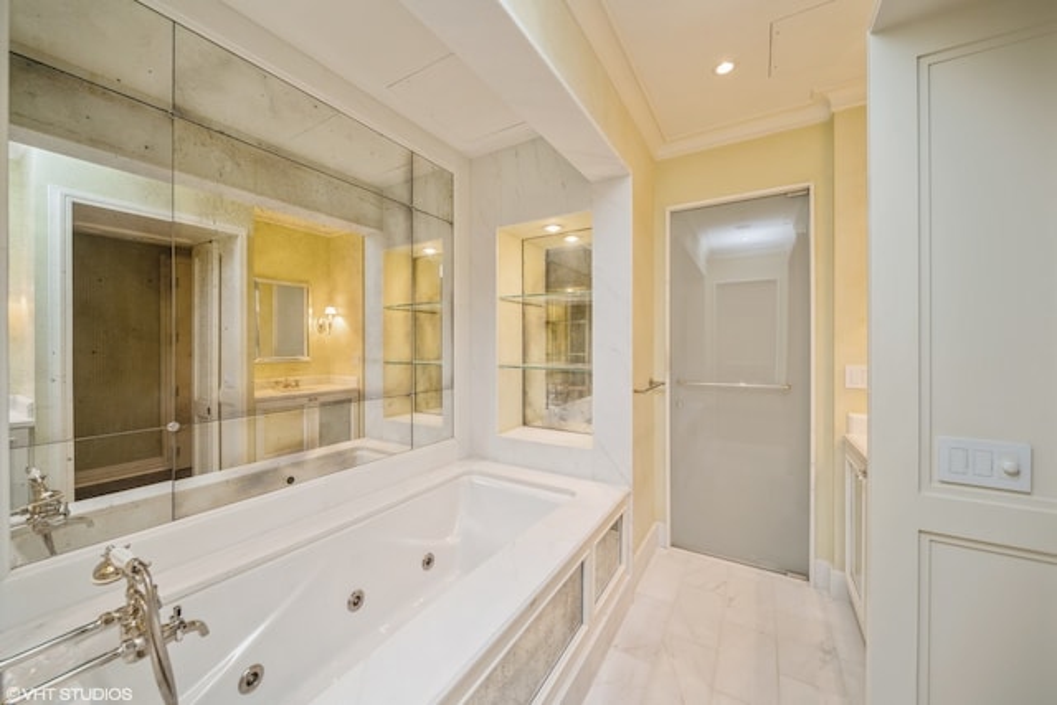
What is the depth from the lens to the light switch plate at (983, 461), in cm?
93.1
